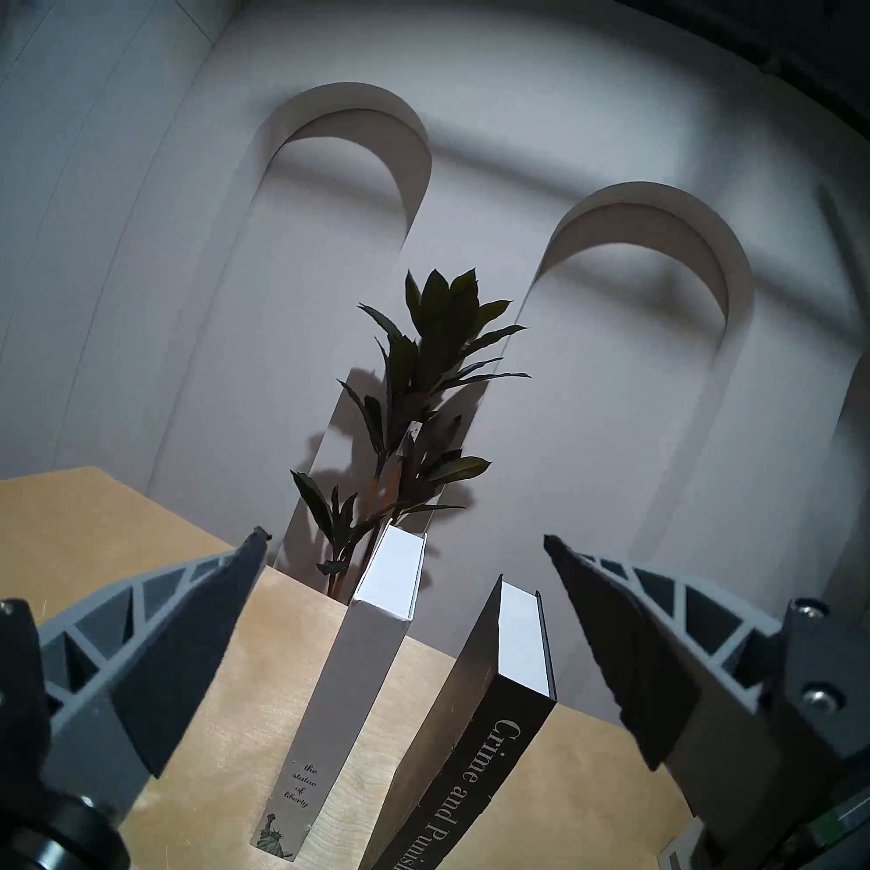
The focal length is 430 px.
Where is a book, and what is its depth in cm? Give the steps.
Location: (382, 605)
Opposite edges: (316, 683), (372, 706)
Apparent span = sqrt((372 - 316)**2 + (706 - 683)**2) = 61 px
Real span ~ 3.9 cm
Depth = focal length * real span / apparent span = 430 * 3.9 / 61 = 27.5 cm
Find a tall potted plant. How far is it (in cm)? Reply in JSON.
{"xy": [425, 367], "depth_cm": 131.5}
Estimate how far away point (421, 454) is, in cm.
148.0
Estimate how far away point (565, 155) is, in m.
1.451
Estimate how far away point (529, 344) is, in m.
1.694
